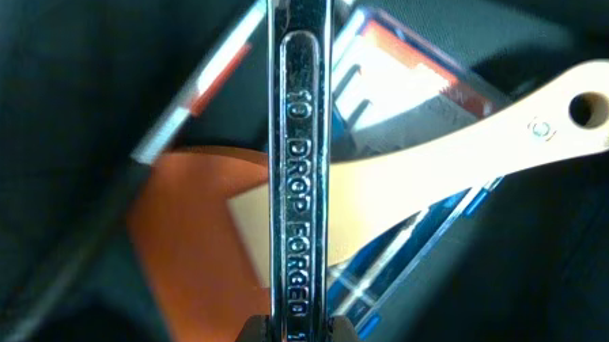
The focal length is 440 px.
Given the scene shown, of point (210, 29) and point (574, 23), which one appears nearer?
point (574, 23)

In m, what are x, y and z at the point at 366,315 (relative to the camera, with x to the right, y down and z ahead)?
(0.025, 0.058, 0.174)

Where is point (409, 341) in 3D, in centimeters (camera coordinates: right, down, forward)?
(4.2, 6.7, 17.2)

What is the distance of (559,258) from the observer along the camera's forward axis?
156mm

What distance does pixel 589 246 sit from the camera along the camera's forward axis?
14.9 centimetres

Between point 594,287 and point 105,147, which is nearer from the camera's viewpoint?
point 594,287

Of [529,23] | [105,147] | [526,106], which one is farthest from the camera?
[105,147]

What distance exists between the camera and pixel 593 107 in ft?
0.409

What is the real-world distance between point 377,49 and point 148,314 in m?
0.153

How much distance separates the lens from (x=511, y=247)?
160 millimetres

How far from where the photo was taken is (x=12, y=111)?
137mm

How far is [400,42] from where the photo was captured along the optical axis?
163 mm

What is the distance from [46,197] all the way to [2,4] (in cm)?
6.7

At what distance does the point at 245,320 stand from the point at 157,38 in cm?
11.4

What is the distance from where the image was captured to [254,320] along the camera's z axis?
8.9 centimetres

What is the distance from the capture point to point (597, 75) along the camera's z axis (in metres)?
0.119

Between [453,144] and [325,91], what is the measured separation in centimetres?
7.3

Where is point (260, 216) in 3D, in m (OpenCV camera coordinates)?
(-0.015, 0.016, 0.151)

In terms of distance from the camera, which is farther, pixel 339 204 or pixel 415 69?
pixel 415 69

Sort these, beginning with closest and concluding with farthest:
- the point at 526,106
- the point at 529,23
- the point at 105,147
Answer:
the point at 526,106, the point at 529,23, the point at 105,147

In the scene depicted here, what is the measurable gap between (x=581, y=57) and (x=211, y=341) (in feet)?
0.540

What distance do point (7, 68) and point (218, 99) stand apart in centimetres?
7.5

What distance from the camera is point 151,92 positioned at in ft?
0.595
